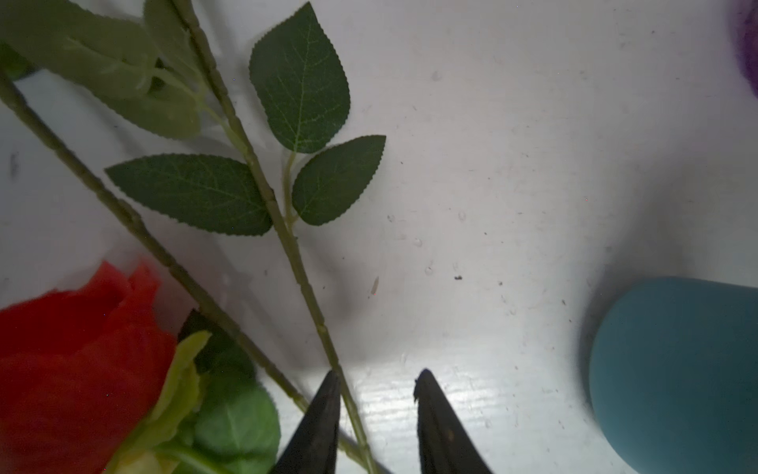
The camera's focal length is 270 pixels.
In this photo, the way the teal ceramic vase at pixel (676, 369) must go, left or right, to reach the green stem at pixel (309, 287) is left.
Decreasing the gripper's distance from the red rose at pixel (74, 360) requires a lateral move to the left.
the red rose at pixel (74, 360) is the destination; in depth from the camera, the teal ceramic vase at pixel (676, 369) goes closer
